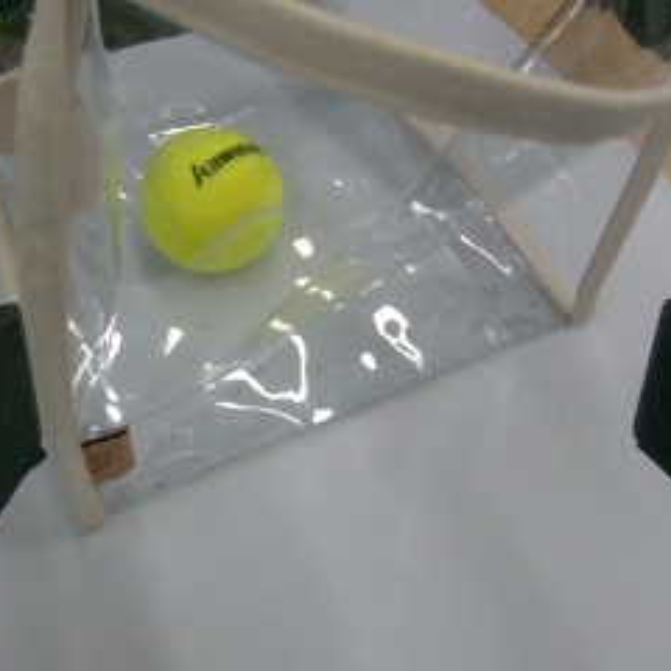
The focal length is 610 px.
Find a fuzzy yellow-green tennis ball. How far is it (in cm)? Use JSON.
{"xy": [213, 191], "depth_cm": 25.7}
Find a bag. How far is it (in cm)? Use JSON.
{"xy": [465, 124], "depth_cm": 9.3}
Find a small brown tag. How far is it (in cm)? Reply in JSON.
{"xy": [107, 448], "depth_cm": 21.2}
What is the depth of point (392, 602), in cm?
23.3
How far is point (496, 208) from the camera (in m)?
0.330
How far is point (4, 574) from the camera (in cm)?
23.6
